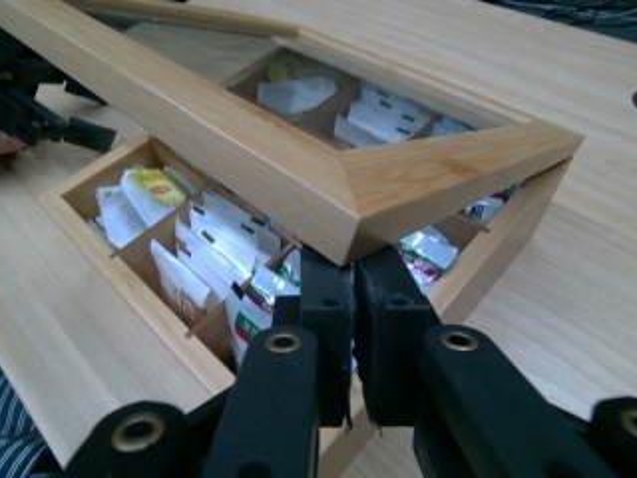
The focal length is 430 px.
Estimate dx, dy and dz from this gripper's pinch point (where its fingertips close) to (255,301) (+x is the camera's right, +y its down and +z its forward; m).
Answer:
(-0.037, 0.024, 0.095)

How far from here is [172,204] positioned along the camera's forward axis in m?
0.269

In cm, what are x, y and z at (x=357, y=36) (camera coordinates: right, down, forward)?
(4.4, -22.9, 49.0)

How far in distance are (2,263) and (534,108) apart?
0.465 meters

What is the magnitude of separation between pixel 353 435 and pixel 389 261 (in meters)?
0.140

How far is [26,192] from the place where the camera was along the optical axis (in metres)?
0.373

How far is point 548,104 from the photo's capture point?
397 mm

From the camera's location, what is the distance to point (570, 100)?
15.63 inches

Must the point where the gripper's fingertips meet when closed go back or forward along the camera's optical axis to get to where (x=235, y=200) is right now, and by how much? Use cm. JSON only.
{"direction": "forward", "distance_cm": 13.5}

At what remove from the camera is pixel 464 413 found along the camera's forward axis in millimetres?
56

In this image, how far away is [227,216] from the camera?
23.9 centimetres

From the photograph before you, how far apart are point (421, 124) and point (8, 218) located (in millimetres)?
340

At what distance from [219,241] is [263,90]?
14.6 centimetres

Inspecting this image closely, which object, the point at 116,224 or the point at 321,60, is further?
the point at 321,60

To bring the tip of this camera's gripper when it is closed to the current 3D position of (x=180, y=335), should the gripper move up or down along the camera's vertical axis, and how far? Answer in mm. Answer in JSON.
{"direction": "down", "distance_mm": 38}

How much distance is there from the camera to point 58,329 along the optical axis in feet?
0.943

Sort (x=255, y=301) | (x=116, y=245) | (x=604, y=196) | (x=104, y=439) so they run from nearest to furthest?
(x=104, y=439)
(x=255, y=301)
(x=116, y=245)
(x=604, y=196)

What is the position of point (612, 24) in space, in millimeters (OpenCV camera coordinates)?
(1150, -839, 1706)

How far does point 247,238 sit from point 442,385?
0.180 metres

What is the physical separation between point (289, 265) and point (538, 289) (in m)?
0.171

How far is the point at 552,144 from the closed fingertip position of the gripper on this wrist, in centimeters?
15.8

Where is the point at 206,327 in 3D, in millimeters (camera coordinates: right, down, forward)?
(-53, 41, 201)

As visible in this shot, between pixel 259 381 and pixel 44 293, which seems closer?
pixel 259 381

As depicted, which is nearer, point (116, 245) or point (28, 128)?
point (116, 245)

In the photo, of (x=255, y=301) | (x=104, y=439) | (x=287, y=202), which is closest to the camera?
(x=104, y=439)

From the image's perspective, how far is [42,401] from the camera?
25.8 centimetres

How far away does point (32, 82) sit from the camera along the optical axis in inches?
14.34
